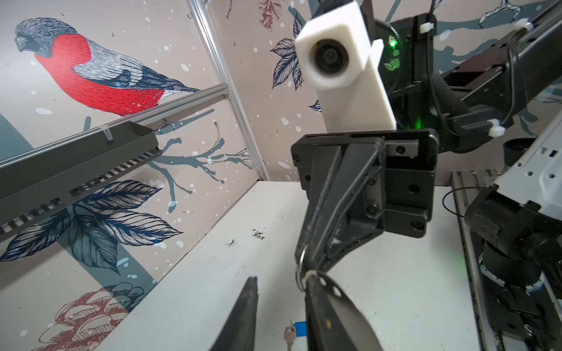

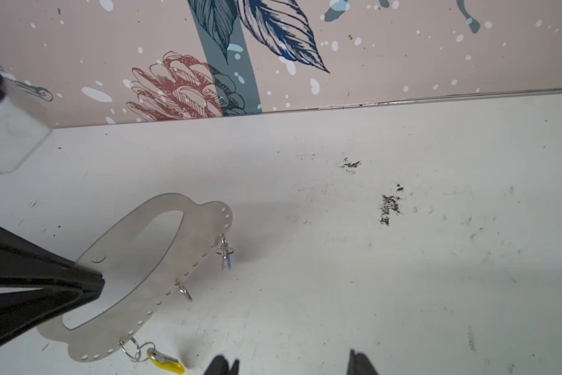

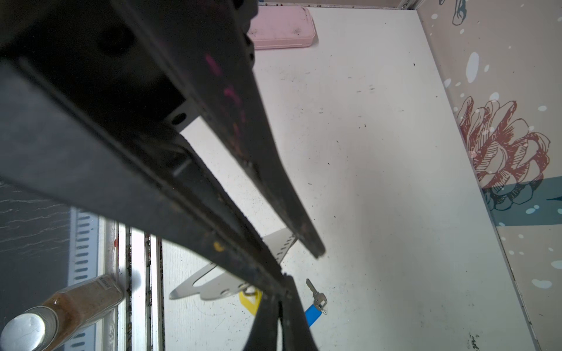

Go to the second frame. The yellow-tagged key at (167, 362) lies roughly 26.9 cm from the fingertips.
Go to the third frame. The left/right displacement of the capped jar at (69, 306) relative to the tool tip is 24.9 cm to the left.
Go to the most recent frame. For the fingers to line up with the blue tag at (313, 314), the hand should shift 6.3 cm to the right.
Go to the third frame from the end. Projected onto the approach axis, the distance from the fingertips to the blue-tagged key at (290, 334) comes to 13.8 cm.
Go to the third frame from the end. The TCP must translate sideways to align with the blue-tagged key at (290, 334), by 2.2 cm to the right.
